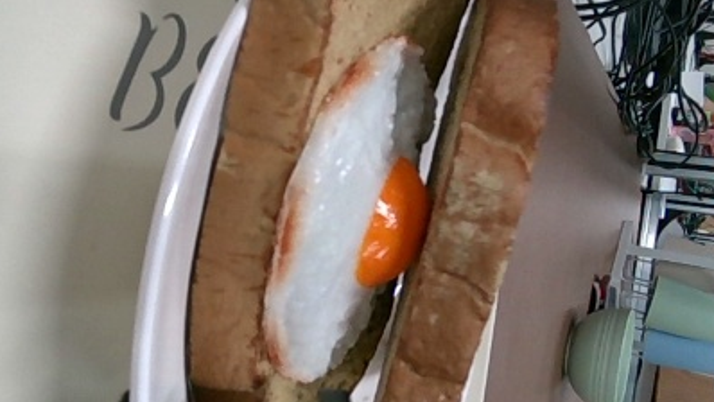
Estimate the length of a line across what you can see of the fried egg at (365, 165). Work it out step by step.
Real size ≈ 8.8 cm
Edge pixels: (312, 378), (398, 37)
Size in pixels = √((398 − 312)² + (378 − 37)²) = 352 px
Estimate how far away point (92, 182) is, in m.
0.153
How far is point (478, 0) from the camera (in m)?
0.170
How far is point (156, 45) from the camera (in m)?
0.165
